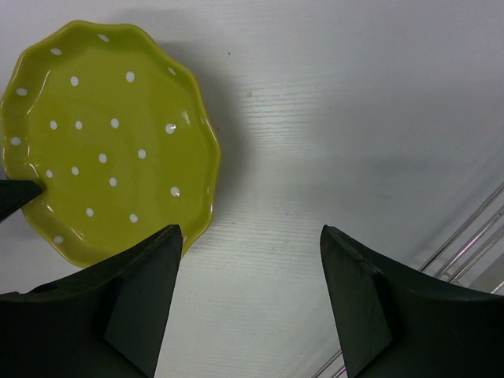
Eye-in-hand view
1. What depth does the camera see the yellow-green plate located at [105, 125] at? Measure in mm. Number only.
256
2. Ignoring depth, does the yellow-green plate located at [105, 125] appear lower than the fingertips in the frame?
no
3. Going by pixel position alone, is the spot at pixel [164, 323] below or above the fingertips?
below
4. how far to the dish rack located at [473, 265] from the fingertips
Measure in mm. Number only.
203
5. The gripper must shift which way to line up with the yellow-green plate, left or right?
left
